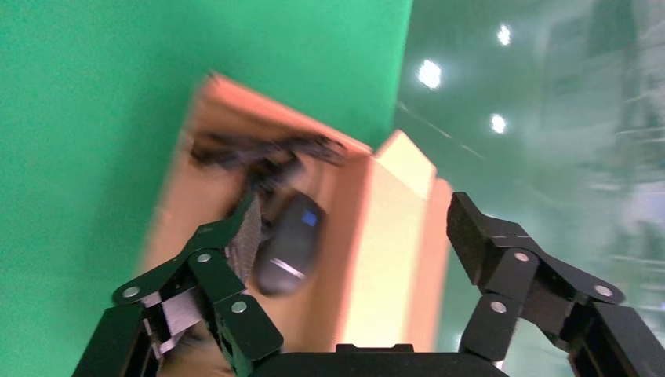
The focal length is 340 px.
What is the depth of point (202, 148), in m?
0.317
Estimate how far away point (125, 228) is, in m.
0.279
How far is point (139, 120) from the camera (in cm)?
28.9
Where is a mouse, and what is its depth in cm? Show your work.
Location: (285, 261)
Opposite edges: (265, 294), (316, 203)
Size in pixels = √((316 - 265)² + (294 - 203)²) = 104 px
Real size ≈ 11.0 cm
Depth = focal length × real size / size in pixels = 340 × 11.0 / 104 = 36.0 cm
